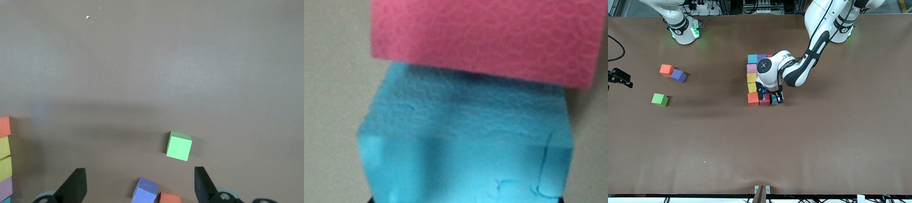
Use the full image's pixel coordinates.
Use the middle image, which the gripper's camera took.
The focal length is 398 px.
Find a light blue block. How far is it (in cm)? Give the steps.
Position in the image: (465, 185)
Edge pixels: (362, 161), (563, 190)
Size in pixels = √((563 − 362)² + (190 − 161)²) = 203 px
Real size ≈ 5.9 cm
Depth = focal length × real size / size in pixels = 398 × 5.9 / 203 = 11.6 cm
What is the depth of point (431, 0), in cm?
9.6
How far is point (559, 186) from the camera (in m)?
0.12
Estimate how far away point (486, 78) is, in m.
0.13
